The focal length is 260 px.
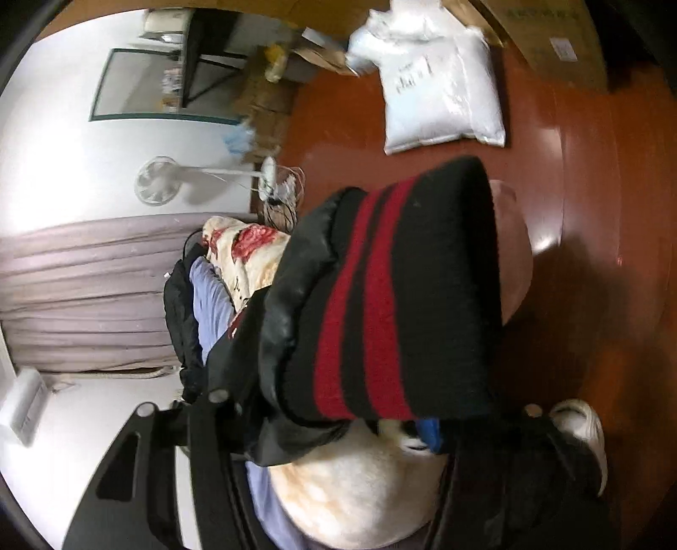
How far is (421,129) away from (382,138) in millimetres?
248

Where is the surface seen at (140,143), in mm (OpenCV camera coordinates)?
(-1300, -906, 1133)

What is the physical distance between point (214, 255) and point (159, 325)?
93.9cm

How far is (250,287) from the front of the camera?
448mm

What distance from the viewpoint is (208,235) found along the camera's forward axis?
142.3cm

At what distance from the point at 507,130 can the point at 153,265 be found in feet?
6.530

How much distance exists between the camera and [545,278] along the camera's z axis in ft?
1.188

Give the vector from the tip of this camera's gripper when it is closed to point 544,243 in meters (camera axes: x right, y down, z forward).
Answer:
(0.379, -0.106, 0.234)

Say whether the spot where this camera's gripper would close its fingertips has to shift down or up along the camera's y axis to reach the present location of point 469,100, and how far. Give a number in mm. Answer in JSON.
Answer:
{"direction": "up", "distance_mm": 408}

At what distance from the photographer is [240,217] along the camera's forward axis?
1742 millimetres

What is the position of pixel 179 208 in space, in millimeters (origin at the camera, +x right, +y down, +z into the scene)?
(-1098, -502, 1492)

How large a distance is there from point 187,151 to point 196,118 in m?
0.239

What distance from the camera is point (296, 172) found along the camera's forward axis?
1247 millimetres

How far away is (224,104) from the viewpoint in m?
1.329

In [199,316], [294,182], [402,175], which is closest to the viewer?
[402,175]

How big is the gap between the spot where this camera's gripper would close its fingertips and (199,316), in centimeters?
109.4

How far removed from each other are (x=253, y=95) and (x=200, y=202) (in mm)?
816

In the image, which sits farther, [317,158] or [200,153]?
[200,153]

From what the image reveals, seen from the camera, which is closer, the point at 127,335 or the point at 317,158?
the point at 317,158

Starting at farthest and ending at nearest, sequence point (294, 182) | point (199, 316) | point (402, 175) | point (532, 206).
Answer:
point (294, 182) > point (199, 316) > point (402, 175) > point (532, 206)

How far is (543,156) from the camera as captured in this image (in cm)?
34.2

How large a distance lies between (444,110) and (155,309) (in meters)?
2.001

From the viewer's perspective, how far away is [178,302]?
118.8 centimetres

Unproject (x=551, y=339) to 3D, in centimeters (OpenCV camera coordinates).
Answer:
(38.7, 10.5, 34.4)

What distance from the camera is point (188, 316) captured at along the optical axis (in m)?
1.162

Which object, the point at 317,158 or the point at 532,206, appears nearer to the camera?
the point at 532,206

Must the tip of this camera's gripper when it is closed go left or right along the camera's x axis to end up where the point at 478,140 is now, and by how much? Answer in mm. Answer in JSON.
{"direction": "right", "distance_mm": 306}
